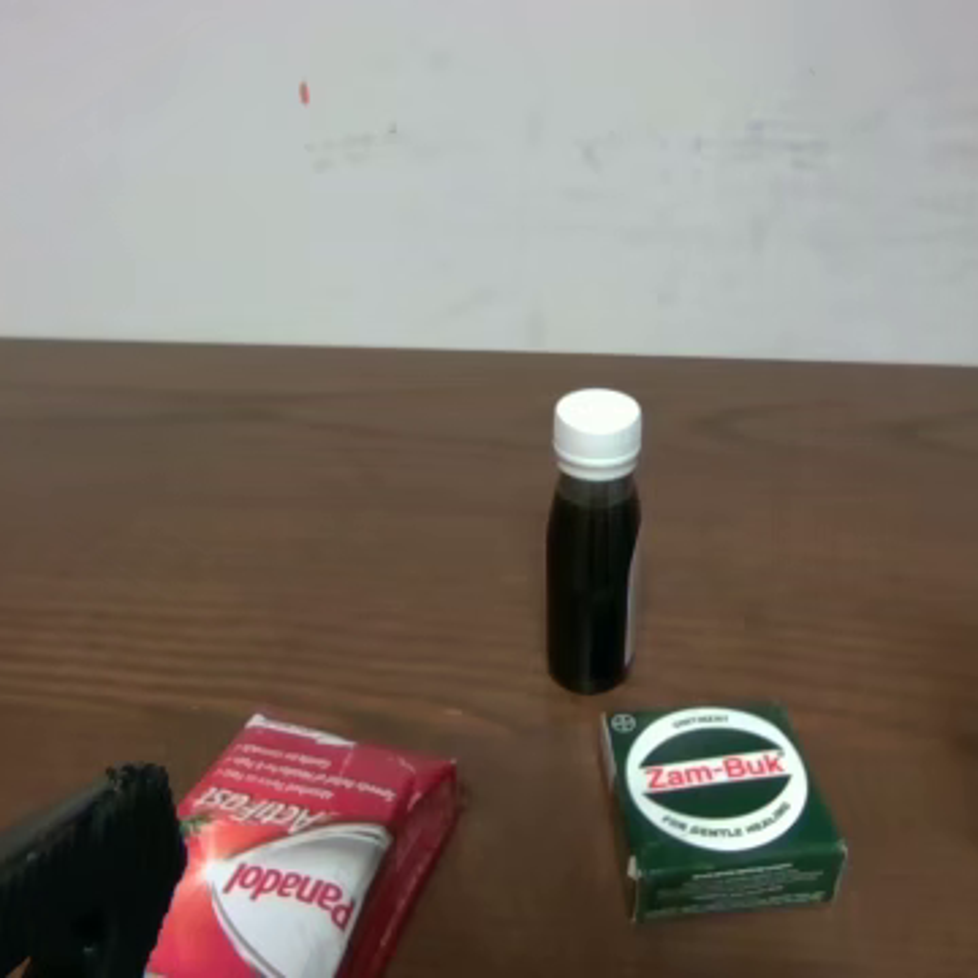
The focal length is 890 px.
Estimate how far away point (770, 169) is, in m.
0.547
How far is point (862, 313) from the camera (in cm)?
59.1
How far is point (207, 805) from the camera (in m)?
0.254
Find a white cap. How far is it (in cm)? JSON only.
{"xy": [599, 417], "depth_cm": 29.1}
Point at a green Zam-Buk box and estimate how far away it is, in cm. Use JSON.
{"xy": [729, 840], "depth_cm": 25.8}
